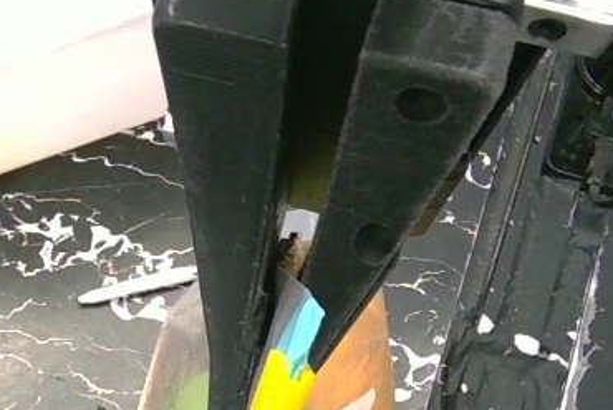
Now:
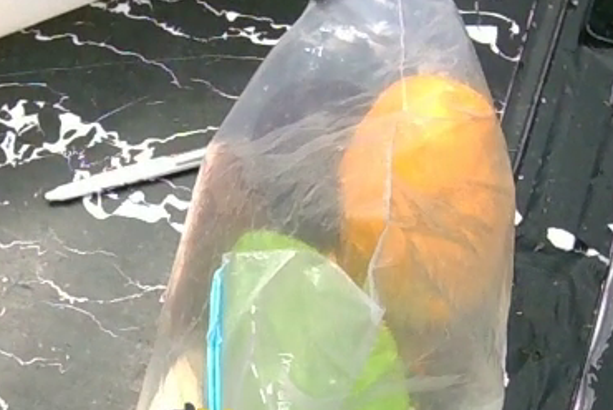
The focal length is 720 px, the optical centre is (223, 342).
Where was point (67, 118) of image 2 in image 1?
[98, 230]
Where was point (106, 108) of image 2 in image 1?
[133, 222]
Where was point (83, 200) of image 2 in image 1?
[111, 303]
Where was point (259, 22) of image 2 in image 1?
hidden
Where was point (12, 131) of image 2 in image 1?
[50, 241]
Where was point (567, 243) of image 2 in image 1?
[532, 348]
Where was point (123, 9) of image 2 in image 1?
[148, 136]
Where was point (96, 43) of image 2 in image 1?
[125, 165]
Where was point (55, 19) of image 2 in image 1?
[90, 144]
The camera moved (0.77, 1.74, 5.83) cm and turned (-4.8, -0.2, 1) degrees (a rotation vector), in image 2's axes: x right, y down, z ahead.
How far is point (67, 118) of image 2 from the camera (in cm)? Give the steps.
In image 1: (98, 230)
Lens distortion: small
Without the rotation = (98, 230) rotated by (4.8, 0.2, -1) degrees = (96, 170)
Parallax in y = 170 − 118 = 52 px
Pixels from centre = 170 − 342 = -172 px
Depth = (focal length × move down − pixels from centre × move ahead) ÷ parallax = (720 × 1.74 − (-172) × 5.83) ÷ 52 = (1252.8 − (-1002.76)) ÷ 52 = 2255.56 ÷ 52 = 43.4 cm
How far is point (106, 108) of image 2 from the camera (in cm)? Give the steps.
In image 1: (133, 222)
Lens distortion: small
Without the rotation = (133, 222) rotated by (4.8, 0.2, -1) degrees = (131, 161)
Parallax in y = 161 − 108 = 53 px
Pixels from centre = 161 − 342 = -181 px
Depth = (focal length × move down − pixels from centre × move ahead) ÷ parallax = (720 × 1.74 − (-181) × 5.83) ÷ 53 = (1252.8 − (-1055.23)) ÷ 53 = 2308.03 ÷ 53 = 43.5 cm
